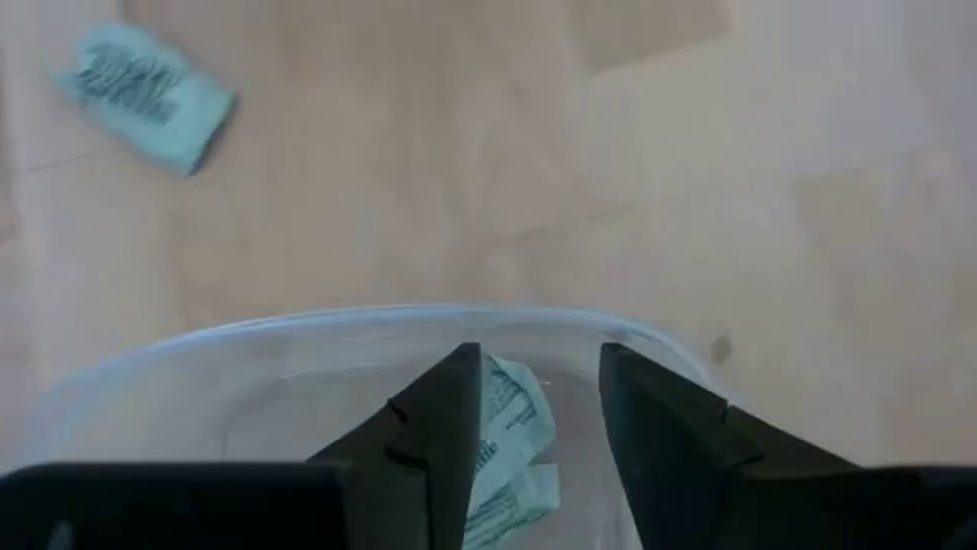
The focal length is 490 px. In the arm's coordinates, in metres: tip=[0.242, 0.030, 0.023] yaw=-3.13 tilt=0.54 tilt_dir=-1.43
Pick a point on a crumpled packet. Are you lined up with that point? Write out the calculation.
Crumpled packet: pixel (512, 436)
Spot straight below the gripper: (536, 362)
Gap right in the image: about -0.006 m
Gap up in the image: about -0.018 m
Image right, in the arm's axes = (cos(yaw), sin(yaw)) = (cos(-3.13), sin(-3.13)) = (-1.000, -0.012)
Image up, in the arm's axes = (-sin(yaw), cos(yaw)) = (0.012, -1.000)
Move = gap right * image right + gap up * image up = -0.006 * (-1.000, -0.012) + (-0.018) * (0.012, -1.000) = (0.006, 0.018) m
Target = tip + move = (0.242, 0.030) + (0.006, 0.018) = (0.248, 0.048) m
Distance to move = sqrt(0.006^2 + 0.018^2) = 0.019 m
Lined up (within 0.02 m)? 0.019 < 0.02, so yes
